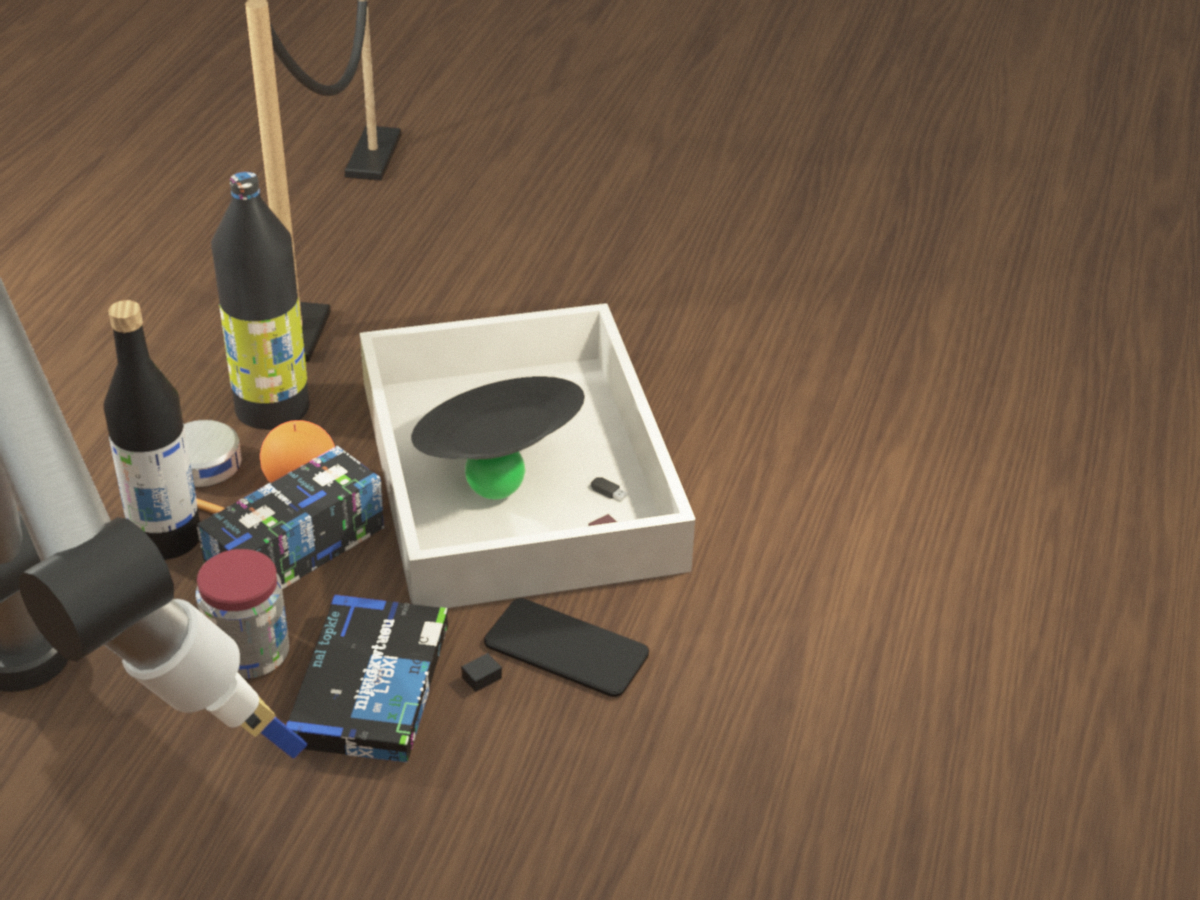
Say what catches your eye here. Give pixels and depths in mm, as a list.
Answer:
- jar [246, 607]: 1714 mm
- phone [567, 647]: 1807 mm

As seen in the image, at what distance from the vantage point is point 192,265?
2.339 m

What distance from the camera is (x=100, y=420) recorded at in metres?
2.087

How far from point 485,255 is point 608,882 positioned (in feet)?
3.353

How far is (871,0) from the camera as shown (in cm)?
298.6

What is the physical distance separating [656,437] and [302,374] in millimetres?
427

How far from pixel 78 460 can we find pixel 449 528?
71.5cm

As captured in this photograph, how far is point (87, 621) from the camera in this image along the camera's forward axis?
119.2cm

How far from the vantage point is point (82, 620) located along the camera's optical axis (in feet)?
3.901

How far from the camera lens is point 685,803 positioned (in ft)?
5.467

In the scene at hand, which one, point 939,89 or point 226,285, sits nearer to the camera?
point 226,285

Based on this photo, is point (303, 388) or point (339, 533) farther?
point (303, 388)

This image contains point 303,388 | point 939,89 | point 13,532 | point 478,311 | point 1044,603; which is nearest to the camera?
point 13,532

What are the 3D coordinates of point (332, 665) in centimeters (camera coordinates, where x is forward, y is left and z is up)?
(175.6, 26.4, -21.3)

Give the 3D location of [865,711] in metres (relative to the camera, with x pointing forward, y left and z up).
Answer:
(1.759, -0.262, -0.258)

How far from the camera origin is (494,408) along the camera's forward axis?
2029 millimetres

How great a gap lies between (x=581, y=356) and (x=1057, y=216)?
0.748 meters

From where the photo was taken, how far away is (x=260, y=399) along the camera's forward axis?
205.1 centimetres
